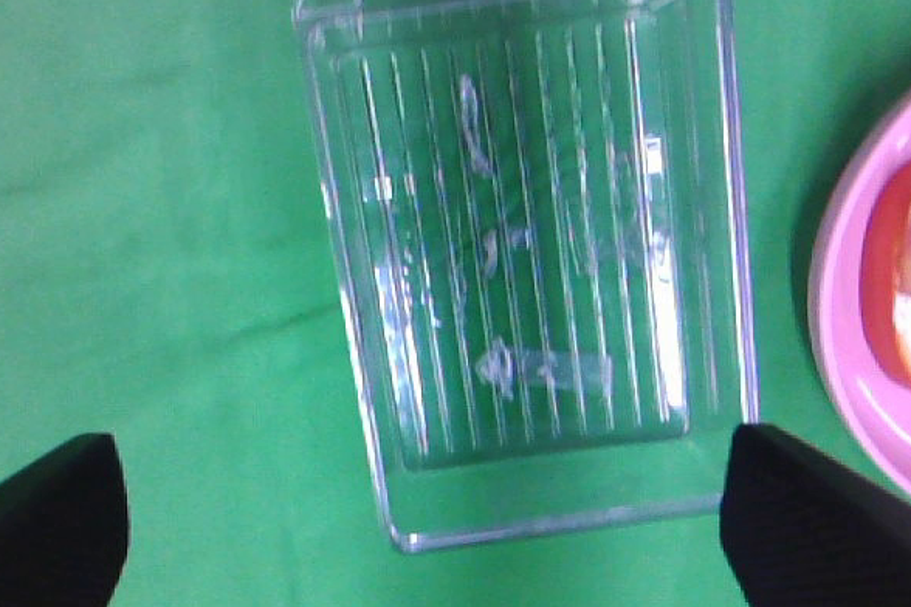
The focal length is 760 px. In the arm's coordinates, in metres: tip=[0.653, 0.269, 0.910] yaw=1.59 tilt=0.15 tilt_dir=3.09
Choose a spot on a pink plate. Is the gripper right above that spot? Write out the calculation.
Pink plate: pixel (882, 409)
Where the gripper would land: (409, 263)
Offset right in the image ≈ 0.186 m
Offset up in the image ≈ -0.053 m
Image right, in the arm's axes = (cos(yaw), sin(yaw)) = (cos(1.59), sin(1.59)) = (-0.019, 1.000)
Image up, in the arm's axes = (-sin(yaw), cos(yaw)) = (-1.000, -0.019)
Move = offset right × image right + offset up × image up = 0.186 × (-0.019, 1.000) + (-0.053) × (-1.000, -0.019) = (0.049, 0.187) m
Goal = tip + move = (0.653, 0.269) + (0.049, 0.187) = (0.702, 0.456) m
Length of the move = √(0.049² + 0.187²) = 0.193 m
Lined up (within 0.02 m)? 0.193 ≥ 0.02, so no
